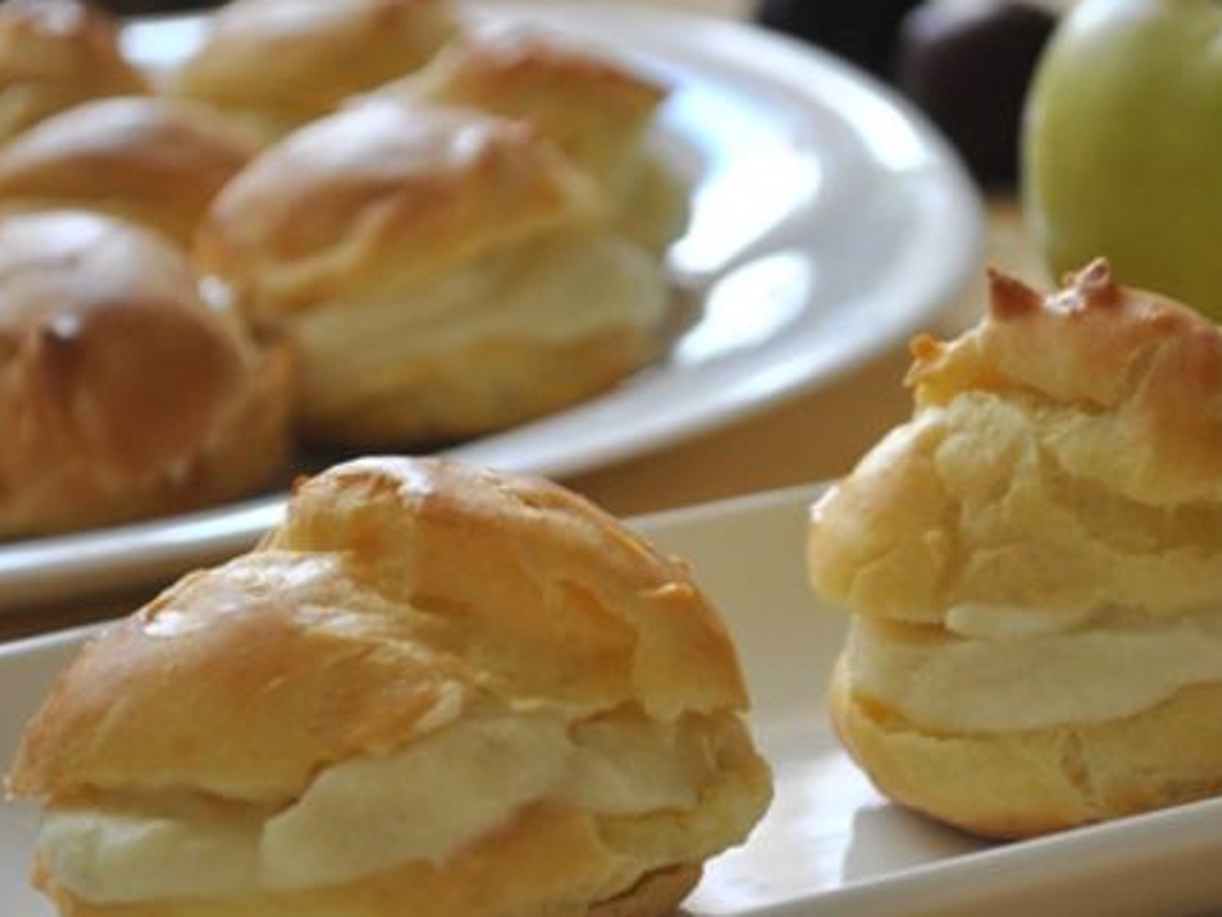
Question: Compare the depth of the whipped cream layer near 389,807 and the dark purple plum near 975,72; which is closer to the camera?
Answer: The whipped cream layer.

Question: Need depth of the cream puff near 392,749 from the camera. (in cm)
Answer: 34.2 centimetres.

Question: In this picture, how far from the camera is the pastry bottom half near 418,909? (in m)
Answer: 0.342 metres.

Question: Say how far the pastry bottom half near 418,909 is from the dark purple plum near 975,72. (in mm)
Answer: 359 millimetres.

